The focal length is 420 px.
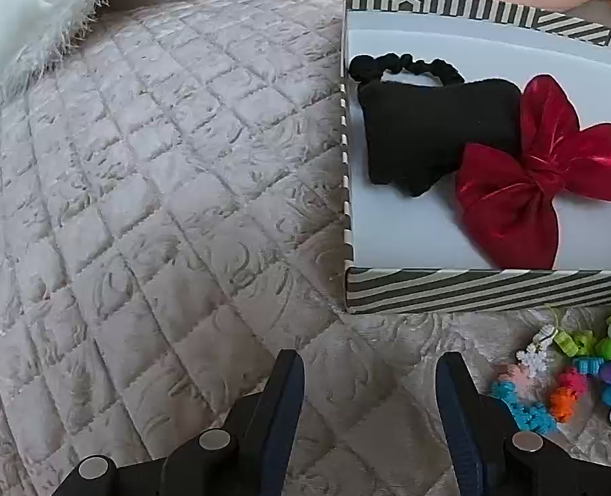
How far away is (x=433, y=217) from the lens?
0.587 ft

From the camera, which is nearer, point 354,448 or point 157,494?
point 157,494

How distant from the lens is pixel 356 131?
0.682 ft

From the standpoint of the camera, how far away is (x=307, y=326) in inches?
6.22

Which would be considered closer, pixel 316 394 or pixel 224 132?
pixel 316 394

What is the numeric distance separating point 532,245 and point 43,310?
8.98 inches

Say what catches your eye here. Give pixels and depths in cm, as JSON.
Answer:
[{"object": "striped box", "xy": [575, 290], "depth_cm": 13.3}, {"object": "red bow", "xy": [542, 176], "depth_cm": 16.3}, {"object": "black bow", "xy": [427, 129], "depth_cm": 16.4}]

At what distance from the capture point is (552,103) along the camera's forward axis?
0.162 m

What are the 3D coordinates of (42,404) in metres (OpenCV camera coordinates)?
(-0.118, 0.065, 0.146)

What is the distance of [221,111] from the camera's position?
238mm

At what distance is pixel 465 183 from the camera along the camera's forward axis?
163mm

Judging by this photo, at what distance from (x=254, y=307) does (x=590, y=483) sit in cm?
13.3

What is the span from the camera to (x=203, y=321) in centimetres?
16.3

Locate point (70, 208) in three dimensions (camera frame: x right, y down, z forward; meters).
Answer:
(-0.134, -0.023, 0.207)

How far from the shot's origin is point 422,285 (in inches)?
5.30

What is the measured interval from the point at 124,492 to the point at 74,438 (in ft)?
0.310

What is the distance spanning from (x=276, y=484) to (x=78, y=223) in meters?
0.181

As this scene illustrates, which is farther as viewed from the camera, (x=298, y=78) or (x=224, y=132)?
(x=298, y=78)
